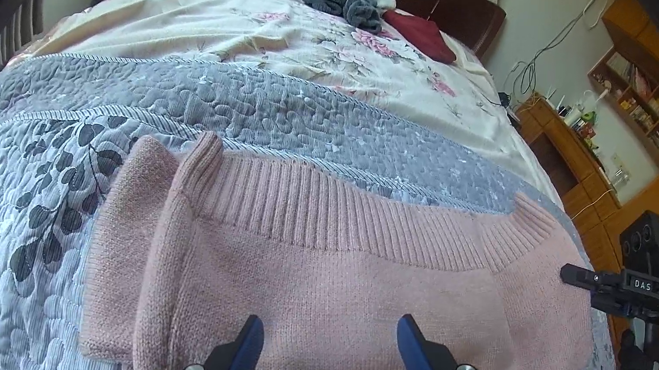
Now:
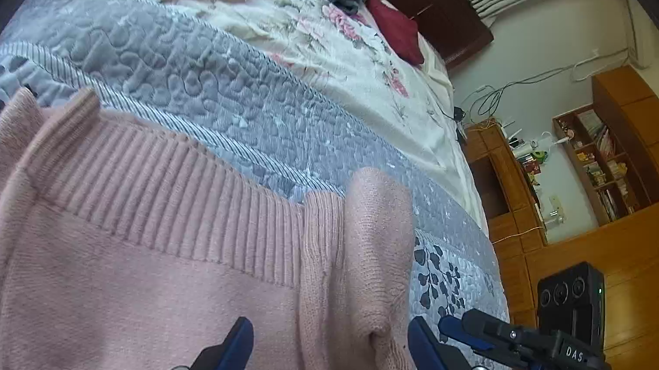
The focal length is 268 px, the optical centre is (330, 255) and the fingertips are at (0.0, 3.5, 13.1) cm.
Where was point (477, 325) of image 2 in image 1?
[571, 275]
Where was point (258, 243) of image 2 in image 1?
[384, 234]
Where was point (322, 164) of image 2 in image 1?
[408, 171]
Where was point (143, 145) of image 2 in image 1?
[272, 171]
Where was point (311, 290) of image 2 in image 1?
[435, 265]
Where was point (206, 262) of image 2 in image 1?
[350, 250]
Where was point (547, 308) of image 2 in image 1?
[629, 255]
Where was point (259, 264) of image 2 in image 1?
[389, 249]
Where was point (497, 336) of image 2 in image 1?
[585, 281]
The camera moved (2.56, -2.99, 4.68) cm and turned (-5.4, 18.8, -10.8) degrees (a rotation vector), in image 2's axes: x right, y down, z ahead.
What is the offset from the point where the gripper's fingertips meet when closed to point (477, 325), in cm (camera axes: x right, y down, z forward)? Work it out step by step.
Match in image 1: (571, 275)
Lens distortion: too large to triangulate
Depth ≈ 16.3 cm
Right of the camera ≈ 10.3 cm
Down from the camera ≈ 4.9 cm
From the fingertips = (right, down, depth) - fingertips = (10.3, 4.9, 16.3) - (0.0, 3.5, 13.1) = (10.3, 1.4, 3.2) cm
Between the fingers? no
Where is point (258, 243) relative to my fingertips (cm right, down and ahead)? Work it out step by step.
Match in image 1: (384, 234)
Lens distortion: small
Corrected for the turn = (384, 234) rotated by (5.4, -18.8, 10.8) degrees = (301, 211)
Shift in x = 301 - 258 = 43 px
Pixels from centre = 301 - 330 = -29 px
Depth = (focal length * move right - pixels from centre * move ahead) / shift = (268 * 2.56 - (-29) * 4.68) / 43 = (686.08 - (-135.72)) / 43 = 821.8 / 43 = 19.1 cm
Right of the camera ≈ -5.3 cm
Down from the camera ≈ -0.9 cm
From the fingertips = (right, down, depth) - fingertips = (-5.3, -0.9, 19.1) - (0.0, 3.5, 13.1) = (-5.3, -4.4, 6.0) cm
Between the fingers? no
